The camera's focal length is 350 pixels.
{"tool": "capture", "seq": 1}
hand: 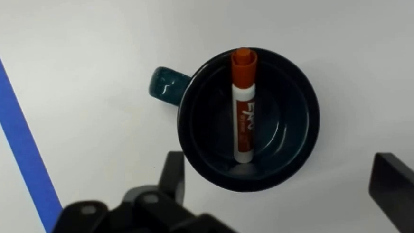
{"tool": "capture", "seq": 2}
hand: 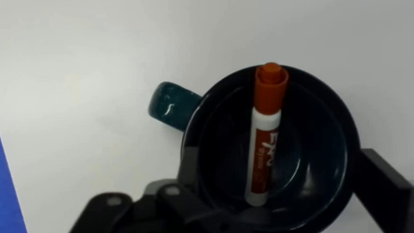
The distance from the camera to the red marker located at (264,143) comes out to 20.9 cm.
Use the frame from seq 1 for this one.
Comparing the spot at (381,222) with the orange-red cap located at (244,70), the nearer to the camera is the orange-red cap located at (244,70).
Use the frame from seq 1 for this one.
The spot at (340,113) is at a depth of 33.7 cm.
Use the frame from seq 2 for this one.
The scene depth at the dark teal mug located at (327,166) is 21.5 cm.
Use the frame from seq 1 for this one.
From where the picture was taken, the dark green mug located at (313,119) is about 24.6 cm away.
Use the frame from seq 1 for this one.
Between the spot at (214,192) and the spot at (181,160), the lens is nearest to the spot at (181,160).
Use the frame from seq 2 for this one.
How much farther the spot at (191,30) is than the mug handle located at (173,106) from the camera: 7.9 cm.
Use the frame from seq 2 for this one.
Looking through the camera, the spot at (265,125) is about 20.0 cm away.
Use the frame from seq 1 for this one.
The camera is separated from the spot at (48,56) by 33.3 cm.
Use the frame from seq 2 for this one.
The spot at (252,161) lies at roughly 22.3 cm from the camera.
